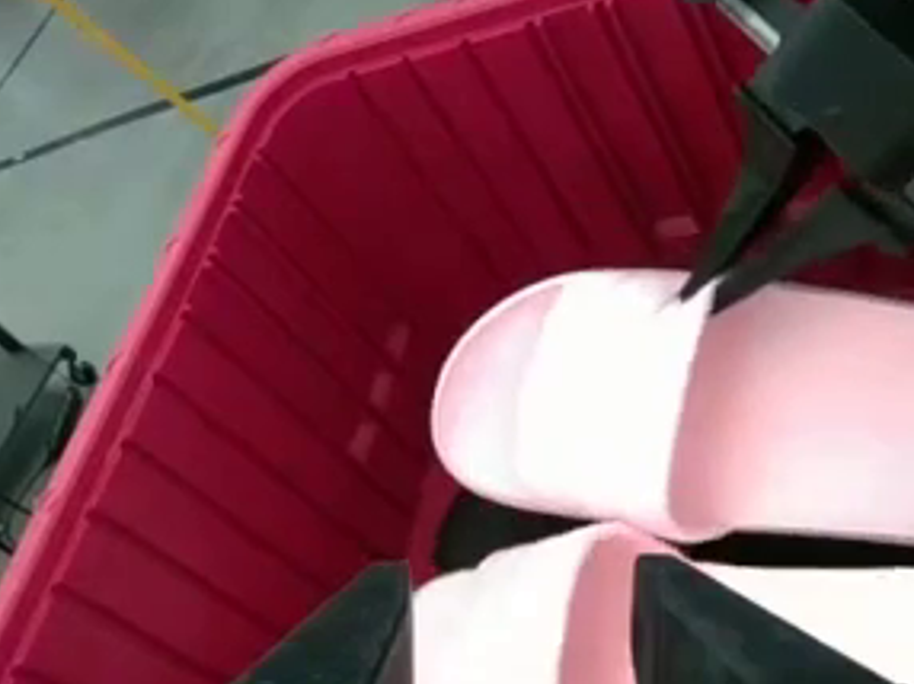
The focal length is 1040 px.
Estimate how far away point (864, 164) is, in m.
0.273
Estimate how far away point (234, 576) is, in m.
0.448
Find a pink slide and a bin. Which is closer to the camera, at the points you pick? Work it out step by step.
Pink slide: pixel (832, 413), depth ~ 37.2 cm
Bin: pixel (490, 145), depth ~ 46.5 cm
Compare the depths: 37.2 < 46.5
Closer to the camera: pink slide
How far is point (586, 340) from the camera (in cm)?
40.6
